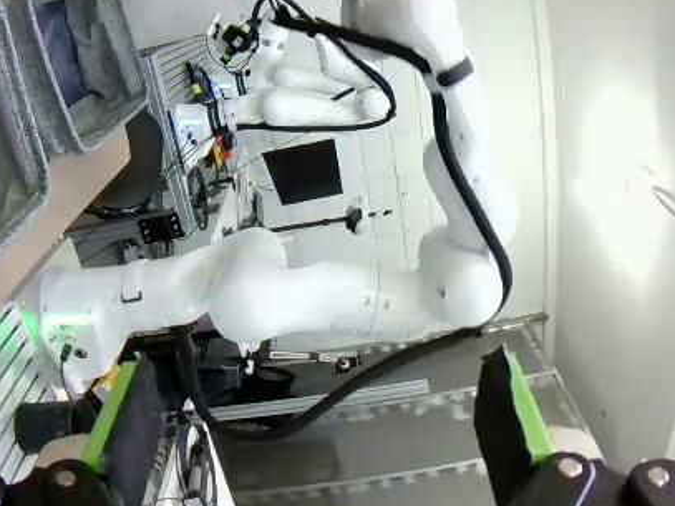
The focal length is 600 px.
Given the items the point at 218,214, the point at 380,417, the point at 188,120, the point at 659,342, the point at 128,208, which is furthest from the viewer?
the point at 380,417

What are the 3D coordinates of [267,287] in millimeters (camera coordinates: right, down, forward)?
(-98, 50, 846)

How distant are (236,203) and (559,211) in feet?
7.773

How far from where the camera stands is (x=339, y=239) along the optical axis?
3995 millimetres

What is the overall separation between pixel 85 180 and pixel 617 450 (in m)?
3.534

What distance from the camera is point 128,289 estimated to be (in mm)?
885

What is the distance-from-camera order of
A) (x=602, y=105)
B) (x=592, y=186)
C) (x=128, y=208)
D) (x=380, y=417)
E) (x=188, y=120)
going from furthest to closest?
(x=380, y=417), (x=592, y=186), (x=602, y=105), (x=188, y=120), (x=128, y=208)

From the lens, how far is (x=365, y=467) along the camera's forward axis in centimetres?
345.9

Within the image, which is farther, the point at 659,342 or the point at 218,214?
the point at 659,342

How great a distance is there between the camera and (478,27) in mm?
3478

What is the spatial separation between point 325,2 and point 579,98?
63.43 inches

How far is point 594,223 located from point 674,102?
46.45 inches

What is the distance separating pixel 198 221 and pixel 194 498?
119.1cm

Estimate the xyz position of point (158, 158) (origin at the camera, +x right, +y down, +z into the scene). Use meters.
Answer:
(-0.501, -0.264, 1.618)

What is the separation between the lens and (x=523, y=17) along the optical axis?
11.299ft

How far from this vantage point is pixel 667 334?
259.2cm

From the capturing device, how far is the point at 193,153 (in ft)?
6.583

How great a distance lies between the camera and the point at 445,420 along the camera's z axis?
143.27 inches

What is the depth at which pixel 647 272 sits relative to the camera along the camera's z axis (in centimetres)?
273.3

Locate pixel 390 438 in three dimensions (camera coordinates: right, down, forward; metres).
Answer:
(0.341, 1.154, 3.613)

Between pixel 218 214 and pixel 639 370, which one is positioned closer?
pixel 218 214

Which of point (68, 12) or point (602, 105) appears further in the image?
point (602, 105)

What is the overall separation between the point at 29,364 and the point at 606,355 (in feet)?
10.962
